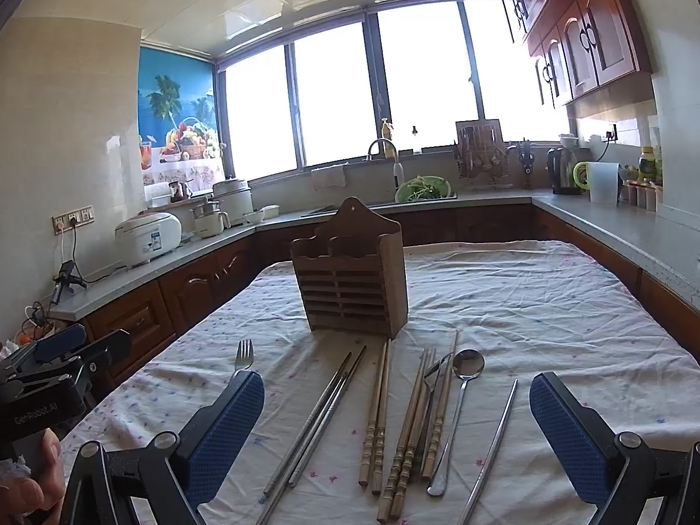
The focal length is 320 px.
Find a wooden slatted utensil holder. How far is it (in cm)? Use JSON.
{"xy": [351, 274], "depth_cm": 41.3}
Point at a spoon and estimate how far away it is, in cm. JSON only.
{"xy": [467, 365], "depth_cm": 32.6}
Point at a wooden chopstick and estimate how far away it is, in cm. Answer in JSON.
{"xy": [368, 458], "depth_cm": 22.8}
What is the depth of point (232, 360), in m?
0.406
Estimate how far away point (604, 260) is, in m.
0.627
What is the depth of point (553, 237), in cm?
104.0
